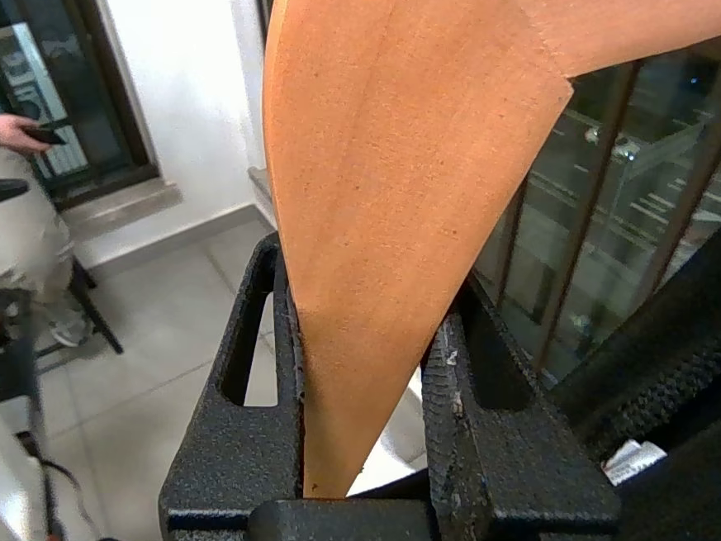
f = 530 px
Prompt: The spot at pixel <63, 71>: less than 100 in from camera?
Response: Yes

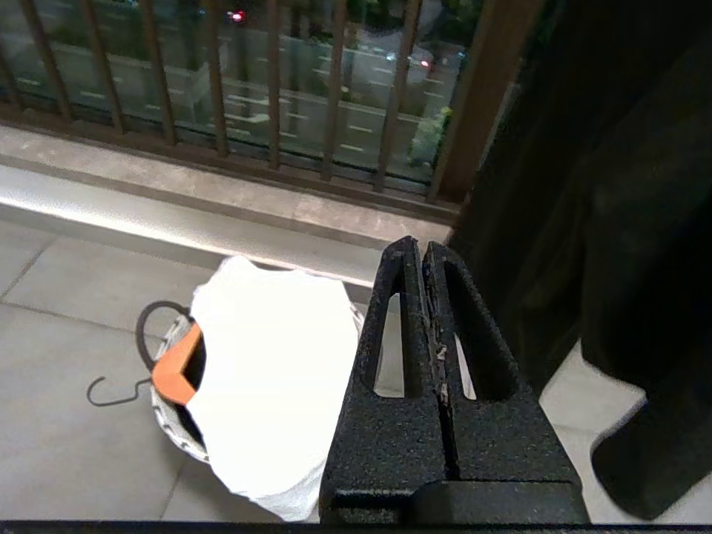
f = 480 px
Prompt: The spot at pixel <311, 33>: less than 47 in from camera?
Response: Yes

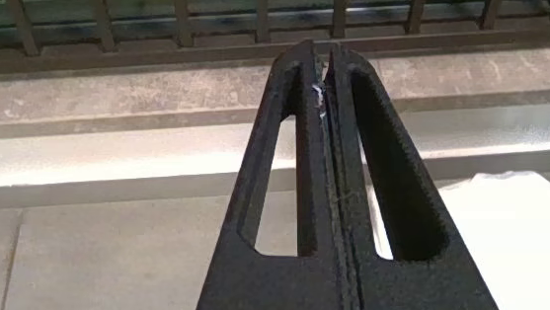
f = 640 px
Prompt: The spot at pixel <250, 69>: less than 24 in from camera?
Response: No

